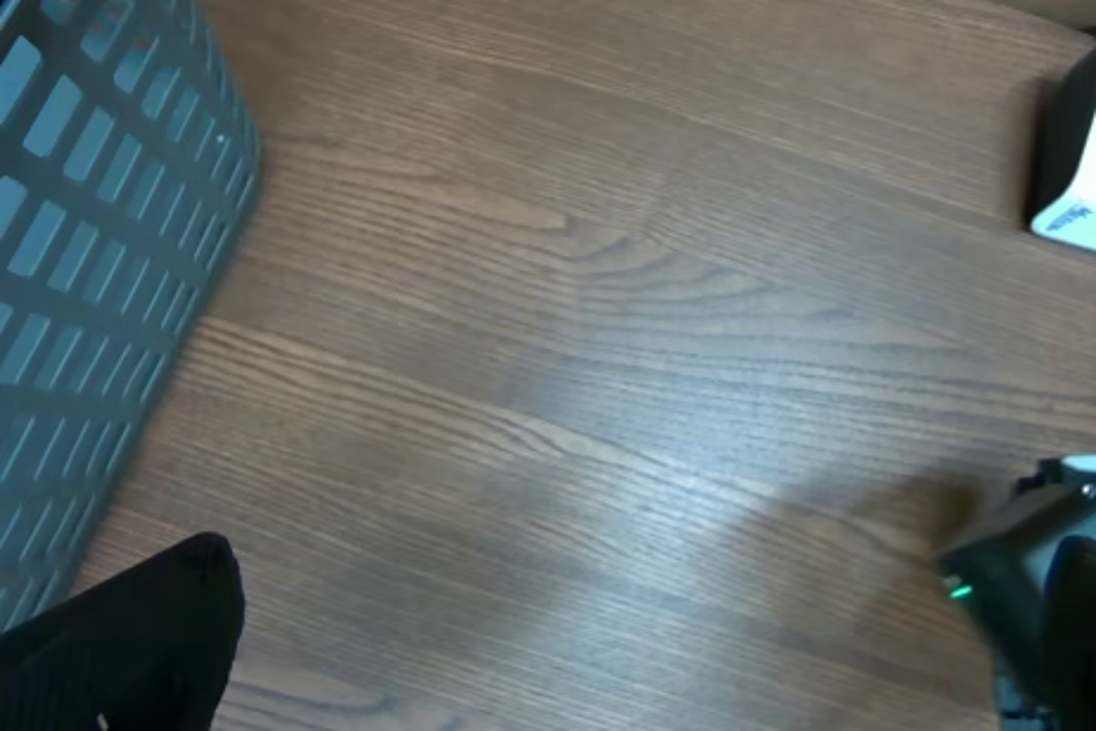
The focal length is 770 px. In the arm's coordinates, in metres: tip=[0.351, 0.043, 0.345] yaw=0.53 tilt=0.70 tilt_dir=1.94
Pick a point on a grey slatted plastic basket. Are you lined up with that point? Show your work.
Grey slatted plastic basket: at (65, 150)
Spot straight below the gripper: (540, 511)
Offset right in the image ≈ -0.167 m
Offset up in the image ≈ 0.119 m
Image right, in the arm's axes = (cos(yaw), sin(yaw)) = (cos(0.53), sin(0.53)) = (0.863, 0.506)
Image up, in the arm's axes = (-sin(yaw), cos(yaw)) = (-0.506, 0.863)
Move = offset right × image right + offset up × image up = -0.167 × (0.863, 0.506) + 0.119 × (-0.506, 0.863) = (-0.204, 0.018) m
New position = tip + move = (0.351, 0.043) + (-0.204, 0.018) = (0.147, 0.061) m
Distance to move = √((-0.204)² + 0.018²) = 0.205 m
Lined up (within 0.02 m)? 0.205 ≥ 0.02, so no
